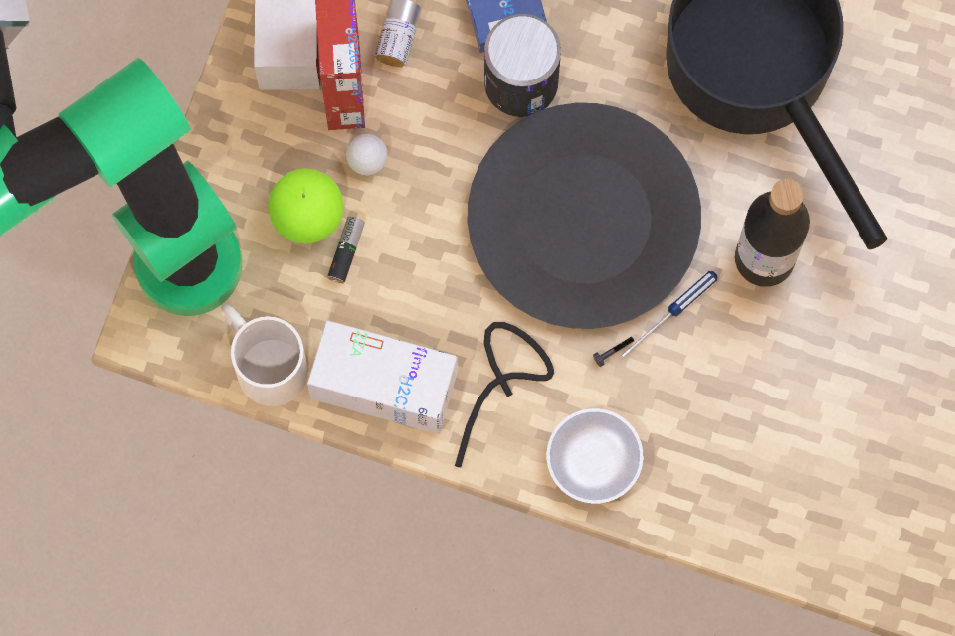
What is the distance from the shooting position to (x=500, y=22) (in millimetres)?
3130

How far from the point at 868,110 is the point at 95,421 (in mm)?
1183

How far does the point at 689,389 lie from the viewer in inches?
124.27

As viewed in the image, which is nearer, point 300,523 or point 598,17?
point 598,17

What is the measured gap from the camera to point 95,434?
395.9 cm

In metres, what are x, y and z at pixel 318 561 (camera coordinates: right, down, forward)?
(-0.193, 0.297, 3.922)

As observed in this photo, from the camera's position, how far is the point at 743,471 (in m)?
3.137

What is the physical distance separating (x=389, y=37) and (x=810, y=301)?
0.492 metres

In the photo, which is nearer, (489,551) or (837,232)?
(837,232)

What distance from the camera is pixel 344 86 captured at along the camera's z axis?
121.35 inches

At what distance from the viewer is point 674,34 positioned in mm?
3237

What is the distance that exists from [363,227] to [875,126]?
52.1 cm

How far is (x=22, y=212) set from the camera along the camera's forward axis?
9.374 feet

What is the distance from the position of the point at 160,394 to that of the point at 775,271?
1.094 meters

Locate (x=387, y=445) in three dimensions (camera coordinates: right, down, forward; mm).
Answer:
(-88, 124, 3143)

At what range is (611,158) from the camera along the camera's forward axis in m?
3.206
